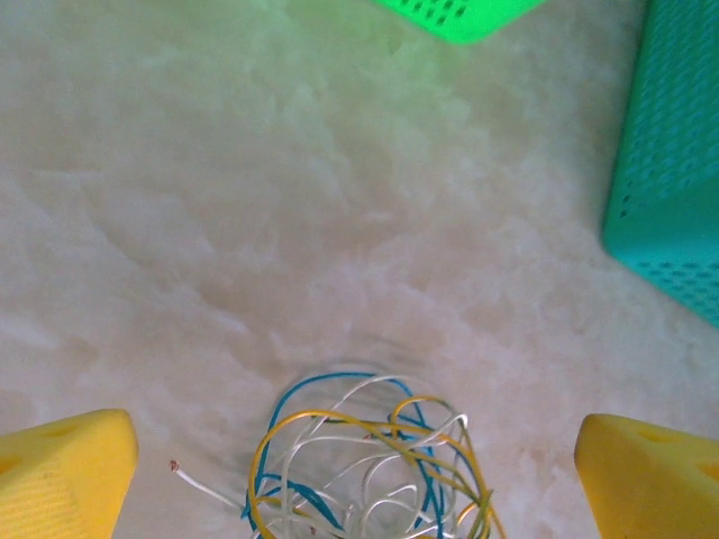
Query: Reading the photo left to right like a line of English text, do you come to the teal basket near [663, 210] after or before the photo's centre?
Result: after
Query: Pushed sideways the short way to the frame's border, which border does the teal basket near [663, 210] hit, right or left?
Result: right
